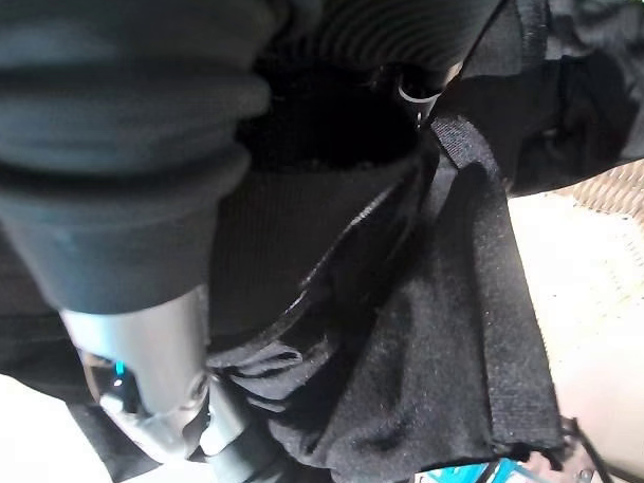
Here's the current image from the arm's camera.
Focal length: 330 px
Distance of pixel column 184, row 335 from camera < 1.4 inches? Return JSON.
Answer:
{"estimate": false}
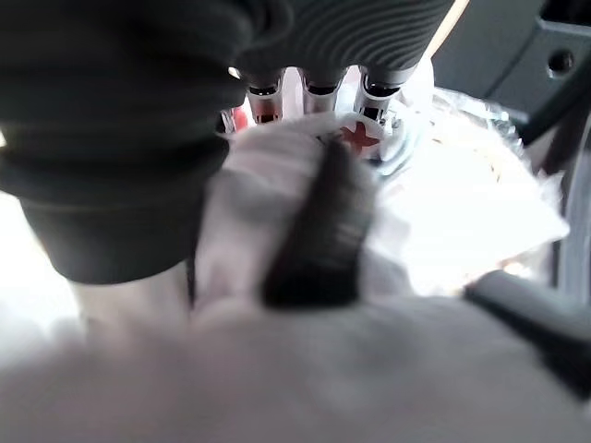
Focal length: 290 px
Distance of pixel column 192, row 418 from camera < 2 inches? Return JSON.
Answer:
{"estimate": false}
